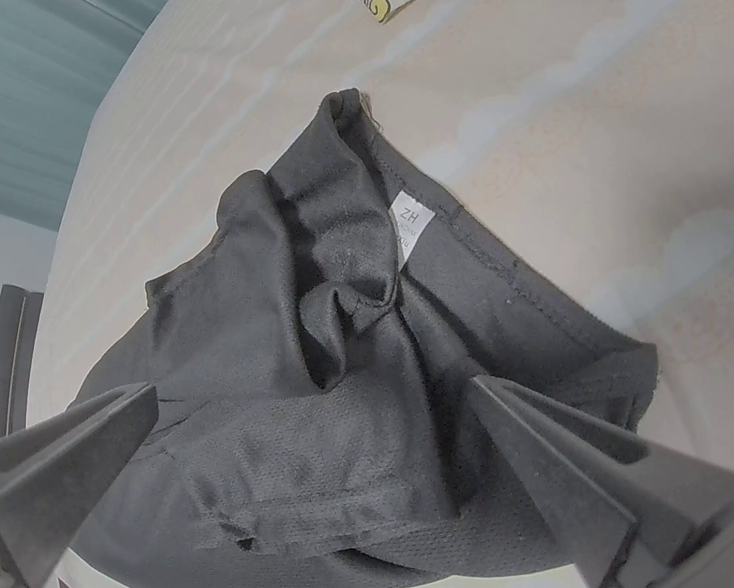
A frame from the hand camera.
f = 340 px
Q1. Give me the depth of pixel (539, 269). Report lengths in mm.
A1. Estimated at 108 mm.

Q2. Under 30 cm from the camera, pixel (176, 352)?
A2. Yes

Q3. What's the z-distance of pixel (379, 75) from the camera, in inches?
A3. Roughly 6.1 in from the viewpoint.

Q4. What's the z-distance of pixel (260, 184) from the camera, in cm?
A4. Maybe 16.0 cm.

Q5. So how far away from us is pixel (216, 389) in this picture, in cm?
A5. It's about 16.0 cm away.

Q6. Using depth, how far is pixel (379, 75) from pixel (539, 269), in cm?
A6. The distance is about 12.3 cm.

